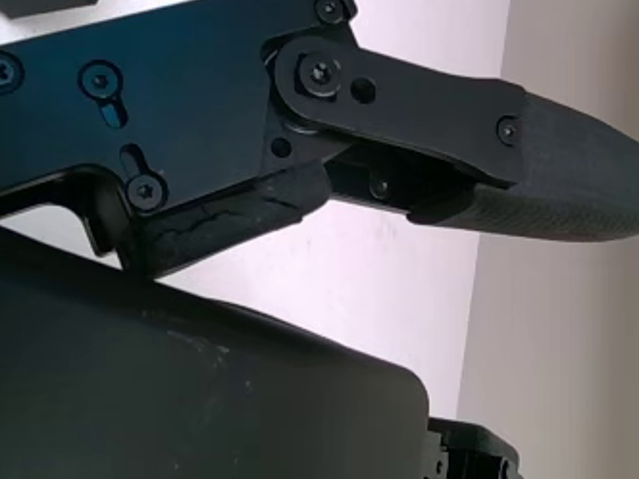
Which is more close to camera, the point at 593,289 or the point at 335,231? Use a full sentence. Between the point at 335,231 and the point at 593,289, the nearer to the camera turns out to be the point at 335,231.
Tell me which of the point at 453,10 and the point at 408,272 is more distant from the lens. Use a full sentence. In this photo, of the point at 453,10 and the point at 408,272, the more distant one is the point at 453,10.
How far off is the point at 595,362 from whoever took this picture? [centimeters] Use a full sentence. The point at 595,362 lies at roughly 84.3cm from the camera.
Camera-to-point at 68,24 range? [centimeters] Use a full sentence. The range from the camera to the point at 68,24 is 27.3cm.
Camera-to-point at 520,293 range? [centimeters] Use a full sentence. Seen from the camera, the point at 520,293 lies at a depth of 91.5cm.
